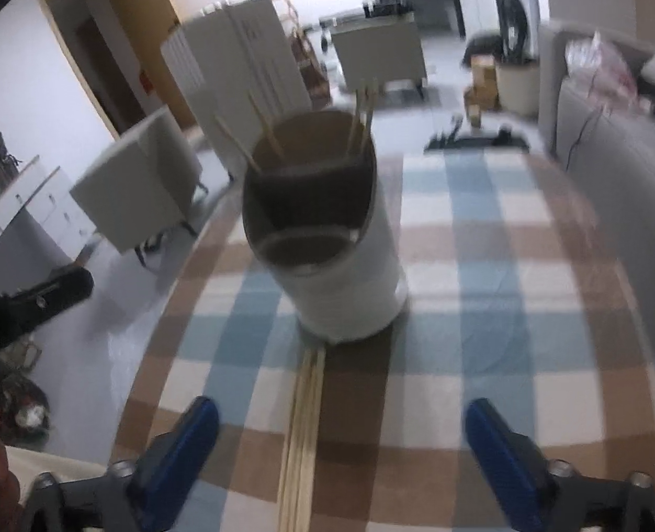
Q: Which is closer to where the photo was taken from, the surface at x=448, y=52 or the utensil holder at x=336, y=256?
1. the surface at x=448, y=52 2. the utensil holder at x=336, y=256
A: 2
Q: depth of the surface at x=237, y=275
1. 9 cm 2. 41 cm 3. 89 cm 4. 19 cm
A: 2
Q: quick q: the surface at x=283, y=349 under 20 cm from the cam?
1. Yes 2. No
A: 2
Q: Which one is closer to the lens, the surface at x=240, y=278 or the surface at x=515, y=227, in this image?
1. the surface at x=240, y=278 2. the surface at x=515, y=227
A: 2
